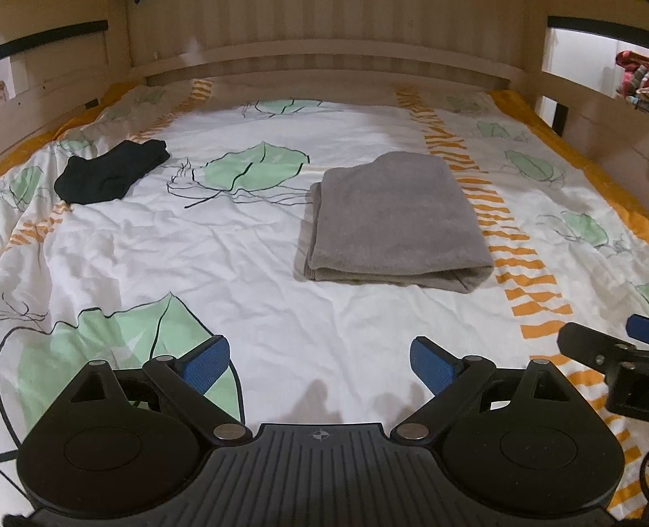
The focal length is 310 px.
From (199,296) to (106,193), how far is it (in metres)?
0.388

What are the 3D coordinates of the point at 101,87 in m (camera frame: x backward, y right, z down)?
(-0.921, -0.966, -0.777)

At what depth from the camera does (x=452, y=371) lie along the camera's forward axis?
94mm

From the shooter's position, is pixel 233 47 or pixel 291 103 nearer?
pixel 291 103

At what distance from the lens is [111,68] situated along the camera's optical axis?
0.944 meters

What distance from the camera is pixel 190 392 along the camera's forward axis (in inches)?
2.96

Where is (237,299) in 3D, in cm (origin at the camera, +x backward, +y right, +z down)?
(-31.8, -9.2, 3.8)

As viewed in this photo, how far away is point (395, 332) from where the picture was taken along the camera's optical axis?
0.283m

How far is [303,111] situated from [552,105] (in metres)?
0.978

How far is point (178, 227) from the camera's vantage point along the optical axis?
0.423 metres

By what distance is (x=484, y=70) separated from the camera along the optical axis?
3.319 ft

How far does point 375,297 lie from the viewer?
12.56 inches

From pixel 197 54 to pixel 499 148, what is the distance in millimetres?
1247

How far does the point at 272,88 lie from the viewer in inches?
41.99

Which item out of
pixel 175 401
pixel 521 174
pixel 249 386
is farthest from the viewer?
pixel 521 174

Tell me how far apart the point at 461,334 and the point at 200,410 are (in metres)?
0.267

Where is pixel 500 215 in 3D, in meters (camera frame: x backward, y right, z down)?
(-0.453, 0.292, -0.082)

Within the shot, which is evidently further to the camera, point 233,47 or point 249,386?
point 233,47

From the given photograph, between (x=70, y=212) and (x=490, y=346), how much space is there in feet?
2.438

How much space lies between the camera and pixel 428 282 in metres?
0.325

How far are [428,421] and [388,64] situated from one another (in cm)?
137.8

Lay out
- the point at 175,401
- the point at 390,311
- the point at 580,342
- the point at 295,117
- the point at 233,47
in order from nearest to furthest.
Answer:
the point at 175,401
the point at 580,342
the point at 390,311
the point at 295,117
the point at 233,47
